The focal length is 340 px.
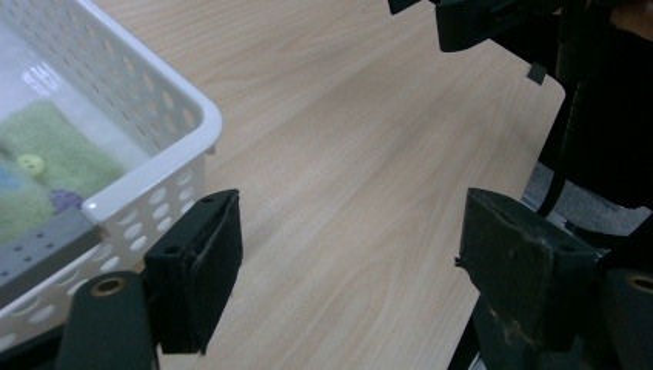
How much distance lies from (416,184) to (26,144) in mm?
241

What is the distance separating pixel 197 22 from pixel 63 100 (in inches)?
5.52

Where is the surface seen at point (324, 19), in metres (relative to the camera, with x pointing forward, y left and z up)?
(0.370, 0.003, 0.184)

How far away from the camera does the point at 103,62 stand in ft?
0.592

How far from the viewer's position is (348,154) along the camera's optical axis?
26.4 centimetres

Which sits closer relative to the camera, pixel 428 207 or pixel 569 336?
pixel 569 336

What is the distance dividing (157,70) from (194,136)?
0.141 ft

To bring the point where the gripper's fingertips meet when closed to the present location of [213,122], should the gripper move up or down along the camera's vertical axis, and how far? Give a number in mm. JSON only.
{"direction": "up", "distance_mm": 34}

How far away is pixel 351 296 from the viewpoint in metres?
0.200

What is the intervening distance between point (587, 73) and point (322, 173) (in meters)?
0.179

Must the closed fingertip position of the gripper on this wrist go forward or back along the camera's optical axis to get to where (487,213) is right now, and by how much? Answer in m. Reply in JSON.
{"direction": "back", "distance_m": 0.037}

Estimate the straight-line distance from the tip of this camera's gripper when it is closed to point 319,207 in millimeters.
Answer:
117

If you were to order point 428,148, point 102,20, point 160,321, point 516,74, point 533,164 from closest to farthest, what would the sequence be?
point 160,321 → point 102,20 → point 428,148 → point 533,164 → point 516,74

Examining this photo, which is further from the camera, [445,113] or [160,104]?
[445,113]

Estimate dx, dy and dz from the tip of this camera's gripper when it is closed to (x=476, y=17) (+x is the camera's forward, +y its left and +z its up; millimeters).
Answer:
(29, -55, 80)

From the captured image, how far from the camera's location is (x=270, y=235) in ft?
0.684

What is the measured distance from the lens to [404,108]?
1.039ft

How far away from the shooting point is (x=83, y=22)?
170 mm

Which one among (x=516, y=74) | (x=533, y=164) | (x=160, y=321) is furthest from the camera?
(x=516, y=74)

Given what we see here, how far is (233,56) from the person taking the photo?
0.970 feet

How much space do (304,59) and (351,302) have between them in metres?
0.229

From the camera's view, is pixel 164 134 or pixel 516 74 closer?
pixel 164 134

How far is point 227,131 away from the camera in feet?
0.805

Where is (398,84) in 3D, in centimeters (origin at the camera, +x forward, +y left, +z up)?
(33.6, -7.2, 10.2)

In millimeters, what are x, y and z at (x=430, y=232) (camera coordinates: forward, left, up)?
(243, -75, -34)

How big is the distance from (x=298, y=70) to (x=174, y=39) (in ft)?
0.358

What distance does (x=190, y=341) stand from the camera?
0.062 meters
